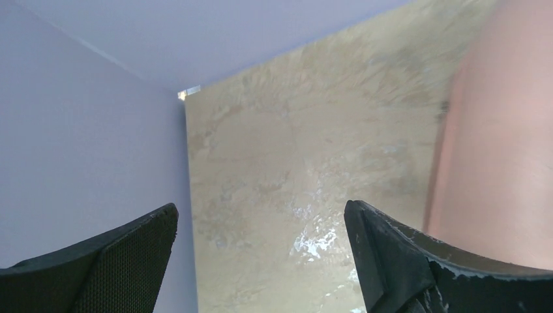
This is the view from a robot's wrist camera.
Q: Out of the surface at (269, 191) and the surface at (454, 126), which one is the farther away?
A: surface at (269, 191)
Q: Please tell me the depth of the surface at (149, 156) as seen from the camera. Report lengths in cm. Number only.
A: 50.6
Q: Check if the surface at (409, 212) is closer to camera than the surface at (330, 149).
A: yes
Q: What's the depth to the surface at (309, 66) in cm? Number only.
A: 49.4
